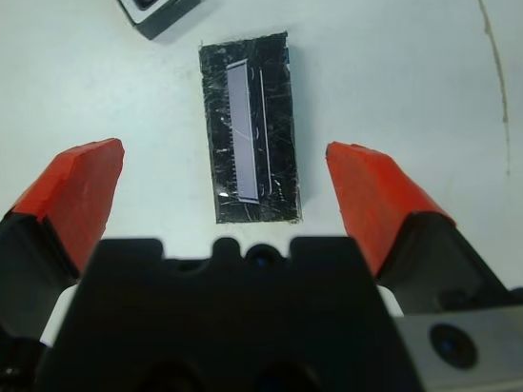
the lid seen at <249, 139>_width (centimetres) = 5.3
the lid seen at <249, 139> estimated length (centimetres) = 10.8
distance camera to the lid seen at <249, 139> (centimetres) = 17.2
